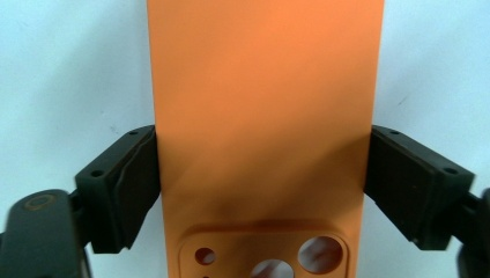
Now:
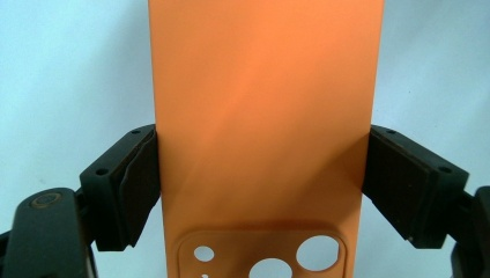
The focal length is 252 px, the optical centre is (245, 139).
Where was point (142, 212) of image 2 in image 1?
on the gripper
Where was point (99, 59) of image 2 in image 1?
out of view
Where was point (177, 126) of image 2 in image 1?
moved
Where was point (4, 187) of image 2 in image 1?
[56, 126]
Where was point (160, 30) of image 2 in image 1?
moved
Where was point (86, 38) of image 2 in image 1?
out of view
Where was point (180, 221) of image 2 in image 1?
moved
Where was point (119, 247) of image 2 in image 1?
on the gripper
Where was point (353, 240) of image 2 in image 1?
moved
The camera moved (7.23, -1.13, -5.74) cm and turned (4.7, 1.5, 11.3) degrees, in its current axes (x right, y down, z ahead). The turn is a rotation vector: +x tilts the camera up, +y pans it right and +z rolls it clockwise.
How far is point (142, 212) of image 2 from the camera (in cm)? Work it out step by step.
Same point in image 1: it moves with the camera, so can't triangulate
Depth by eye ≈ 7.4 cm
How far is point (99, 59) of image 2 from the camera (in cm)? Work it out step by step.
Same point in image 1: out of view, so can't triangulate
Depth by eye ≈ 14.7 cm
